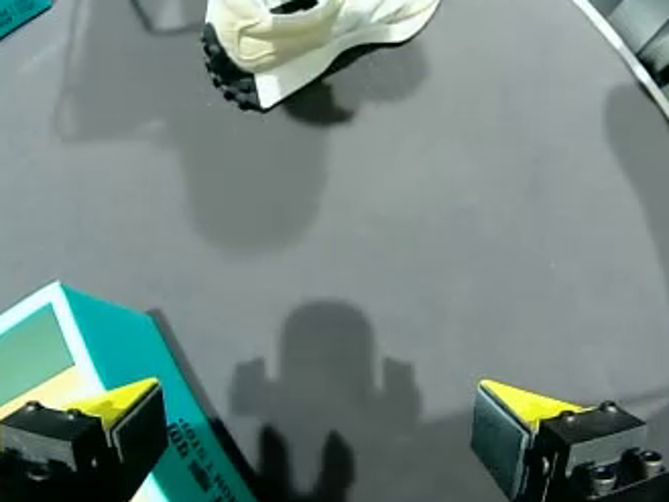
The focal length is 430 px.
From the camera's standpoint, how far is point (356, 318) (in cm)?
32.0

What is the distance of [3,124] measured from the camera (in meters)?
0.331

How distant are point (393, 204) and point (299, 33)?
15.8 centimetres

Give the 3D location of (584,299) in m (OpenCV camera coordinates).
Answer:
(0.225, 0.046, 0.340)

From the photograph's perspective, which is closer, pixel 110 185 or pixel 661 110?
pixel 110 185

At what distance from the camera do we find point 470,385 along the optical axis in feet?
1.030

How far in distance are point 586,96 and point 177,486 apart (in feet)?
1.678

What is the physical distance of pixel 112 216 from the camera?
32.1 cm

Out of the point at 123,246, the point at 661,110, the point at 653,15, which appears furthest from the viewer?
the point at 653,15

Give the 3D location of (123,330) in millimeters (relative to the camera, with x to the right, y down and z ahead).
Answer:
(-125, 48, 231)

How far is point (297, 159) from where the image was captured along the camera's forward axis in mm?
347

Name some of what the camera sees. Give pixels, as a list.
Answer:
- shoe (316, 1)

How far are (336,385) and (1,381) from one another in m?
0.242

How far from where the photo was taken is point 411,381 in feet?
1.022

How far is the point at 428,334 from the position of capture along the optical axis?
321 millimetres

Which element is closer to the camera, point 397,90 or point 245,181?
point 245,181

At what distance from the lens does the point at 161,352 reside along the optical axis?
28.1 cm

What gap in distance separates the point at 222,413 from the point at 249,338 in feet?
0.198
